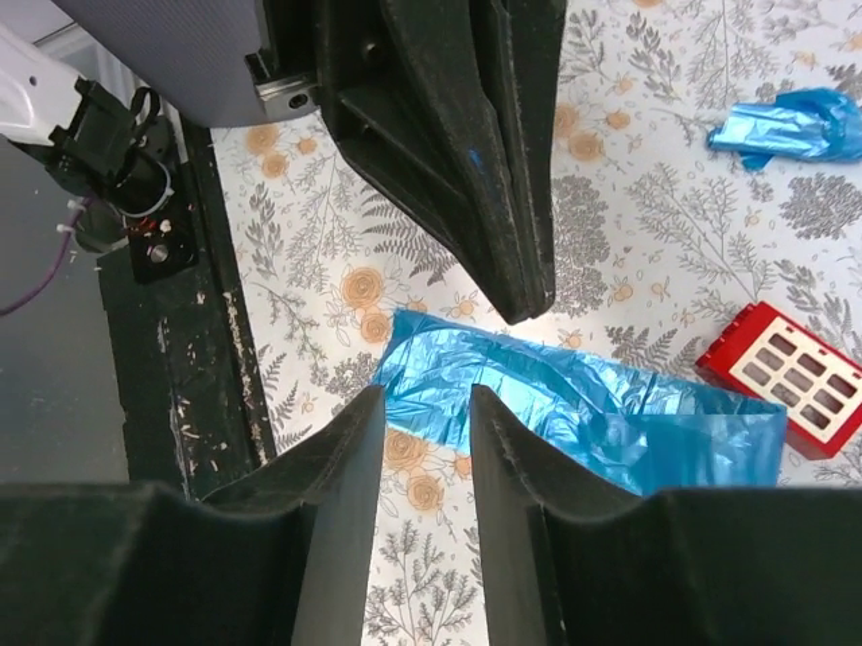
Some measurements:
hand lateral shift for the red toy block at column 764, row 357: 23.4 centimeters to the right
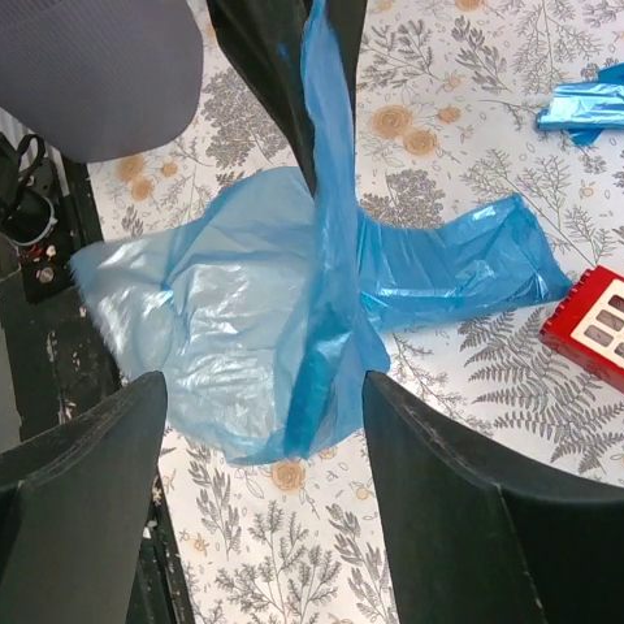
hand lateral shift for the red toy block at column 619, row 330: 24.8 centimeters to the right
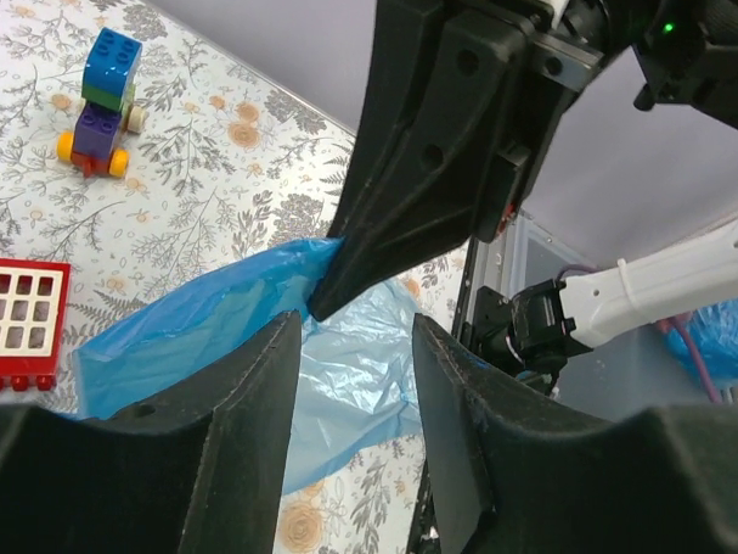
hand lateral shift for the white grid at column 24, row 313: 26.1 centimeters to the left
